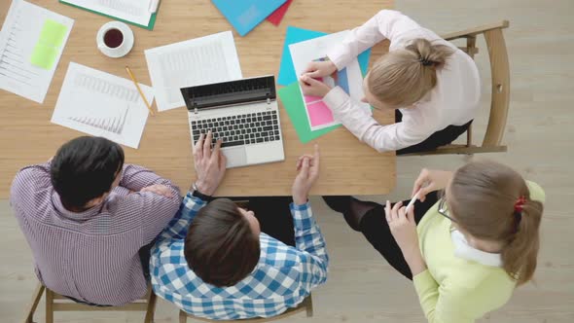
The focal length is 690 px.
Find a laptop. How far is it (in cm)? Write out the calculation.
Position in the image: (238, 119)
Edge pixels: (184, 88), (284, 154)
Apparent size = sqrt((284 - 184)^2 + (154 - 88)^2) = 120 px
True size ≈ 37.9 cm
Distance from the camera = focal length * true size / apparent size = 690 * 37.9 / 120 = 217.9 cm
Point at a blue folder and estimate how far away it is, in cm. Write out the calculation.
Position in the image: (302, 37)
Edge pixels: (281, 55), (370, 52)
Apparent size = sqrt((370 - 281)^2 + (55 - 52)^2) = 89 px
True size ≈ 28.5 cm
Distance from the camera = focal length * true size / apparent size = 690 * 28.5 / 89 = 221.0 cm
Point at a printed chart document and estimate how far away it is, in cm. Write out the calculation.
Position in the image: (102, 105)
Edge pixels: (61, 90), (146, 121)
Apparent size = sqrt((146 - 61)^2 + (121 - 90)^2) = 90 px
True size ≈ 28.8 cm
Distance from the camera = focal length * true size / apparent size = 690 * 28.8 / 90 = 220.8 cm
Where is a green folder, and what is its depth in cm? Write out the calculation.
Position in the image: (300, 113)
Edge pixels: (283, 88), (315, 137)
Apparent size = sqrt((315 - 283)^2 + (137 - 88)^2) = 59 px
True size ≈ 18.8 cm
Distance from the camera = focal length * true size / apparent size = 690 * 18.8 / 59 = 219.9 cm
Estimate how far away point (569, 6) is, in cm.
298.7
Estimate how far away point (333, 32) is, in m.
2.218
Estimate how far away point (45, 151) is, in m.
2.211
